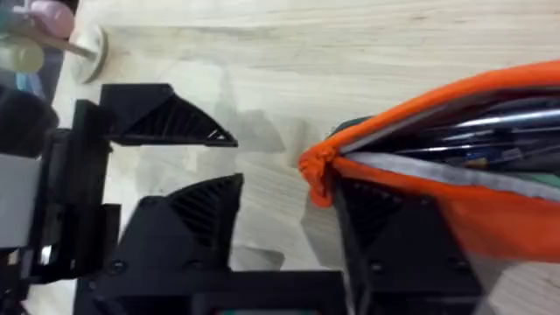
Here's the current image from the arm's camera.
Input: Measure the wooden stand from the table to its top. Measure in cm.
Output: The wooden stand stands 2.2 cm high.
